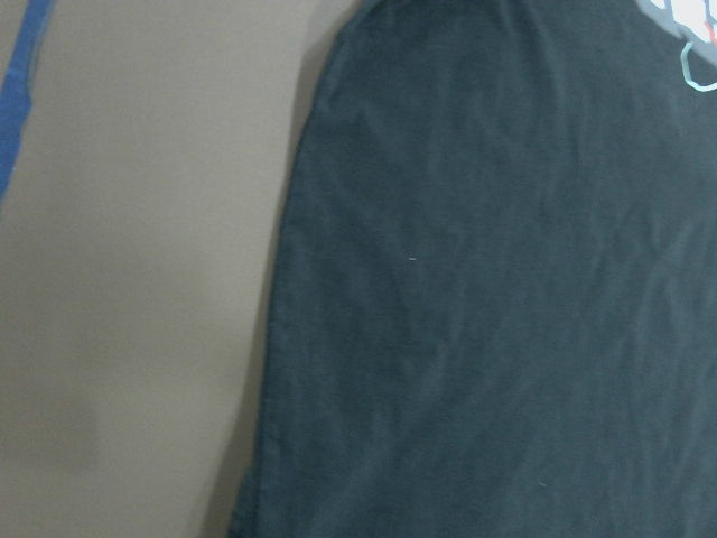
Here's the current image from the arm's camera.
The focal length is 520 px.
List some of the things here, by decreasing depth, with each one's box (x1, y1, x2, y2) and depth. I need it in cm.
- dark green cloth: [230, 0, 717, 538]; 26.4 cm
- blue strip: [0, 0, 53, 201]; 17.7 cm

